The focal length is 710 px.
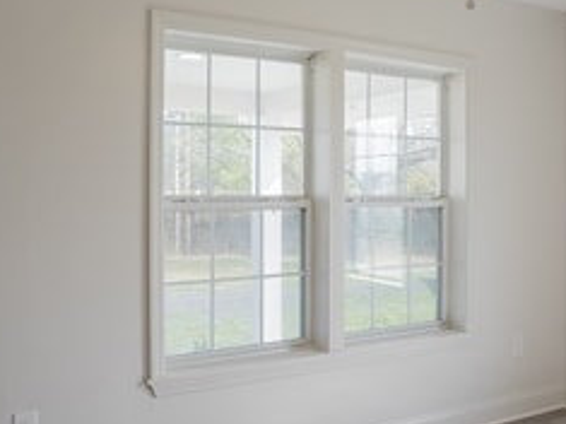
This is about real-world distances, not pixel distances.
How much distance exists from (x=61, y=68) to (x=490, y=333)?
2.74m

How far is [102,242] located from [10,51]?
81 cm

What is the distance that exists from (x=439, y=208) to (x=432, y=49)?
0.90m

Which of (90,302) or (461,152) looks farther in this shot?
(461,152)

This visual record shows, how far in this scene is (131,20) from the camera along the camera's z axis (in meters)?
2.95

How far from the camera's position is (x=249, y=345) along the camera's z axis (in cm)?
343

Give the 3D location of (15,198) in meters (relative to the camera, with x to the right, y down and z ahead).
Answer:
(-1.00, -0.06, 2.75)

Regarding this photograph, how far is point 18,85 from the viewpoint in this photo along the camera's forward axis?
2.74 meters

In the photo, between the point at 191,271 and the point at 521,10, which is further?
the point at 521,10

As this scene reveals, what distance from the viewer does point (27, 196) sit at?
2.77 metres

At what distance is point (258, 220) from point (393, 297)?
37.1 inches

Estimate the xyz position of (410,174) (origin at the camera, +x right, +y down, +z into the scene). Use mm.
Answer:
(722, -215, 3935)

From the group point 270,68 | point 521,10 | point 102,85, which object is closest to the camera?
point 102,85

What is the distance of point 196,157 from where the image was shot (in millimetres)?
3252

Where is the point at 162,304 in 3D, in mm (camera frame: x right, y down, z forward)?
(-500, 385, 3063)

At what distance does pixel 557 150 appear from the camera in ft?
14.3

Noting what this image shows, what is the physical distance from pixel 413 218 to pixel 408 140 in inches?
17.0

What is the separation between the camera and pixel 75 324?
2886mm

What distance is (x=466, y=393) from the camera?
401 cm

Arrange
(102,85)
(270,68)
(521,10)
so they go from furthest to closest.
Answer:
(521,10), (270,68), (102,85)

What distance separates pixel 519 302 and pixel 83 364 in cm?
257

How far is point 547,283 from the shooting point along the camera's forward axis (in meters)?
4.36

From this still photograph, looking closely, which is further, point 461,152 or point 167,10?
point 461,152
